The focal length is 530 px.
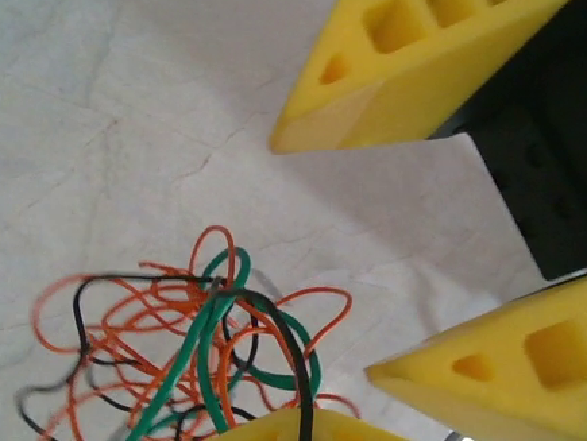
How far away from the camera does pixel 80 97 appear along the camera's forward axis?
0.948 ft

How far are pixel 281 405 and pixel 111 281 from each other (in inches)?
4.67

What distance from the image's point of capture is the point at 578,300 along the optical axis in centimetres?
8.7

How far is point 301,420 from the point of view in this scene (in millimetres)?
82

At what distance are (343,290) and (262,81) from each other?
0.142 meters

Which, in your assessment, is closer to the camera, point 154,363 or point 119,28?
point 154,363

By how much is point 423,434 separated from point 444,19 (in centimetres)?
29.9

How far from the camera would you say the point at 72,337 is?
264 millimetres

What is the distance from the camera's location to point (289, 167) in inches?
13.18

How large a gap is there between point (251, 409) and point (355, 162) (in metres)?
0.171

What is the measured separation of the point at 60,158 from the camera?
0.279 meters

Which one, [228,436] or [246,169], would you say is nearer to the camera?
[228,436]

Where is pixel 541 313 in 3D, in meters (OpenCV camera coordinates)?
(0.042, 0.016, 0.087)

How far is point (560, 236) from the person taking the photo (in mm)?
142

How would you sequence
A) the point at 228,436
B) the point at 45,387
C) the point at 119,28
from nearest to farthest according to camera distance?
the point at 228,436, the point at 45,387, the point at 119,28

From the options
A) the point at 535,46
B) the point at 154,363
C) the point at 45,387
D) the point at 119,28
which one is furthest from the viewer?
the point at 119,28

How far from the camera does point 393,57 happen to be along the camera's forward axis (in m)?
0.100

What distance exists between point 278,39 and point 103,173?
0.146 m

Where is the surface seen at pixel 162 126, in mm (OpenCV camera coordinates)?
(-75, -54, 306)

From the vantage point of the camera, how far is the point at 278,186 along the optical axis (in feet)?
1.080

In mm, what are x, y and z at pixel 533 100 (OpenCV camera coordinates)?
(64, -32, 140)

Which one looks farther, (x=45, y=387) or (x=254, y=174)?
(x=254, y=174)

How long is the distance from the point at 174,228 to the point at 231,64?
0.111 meters
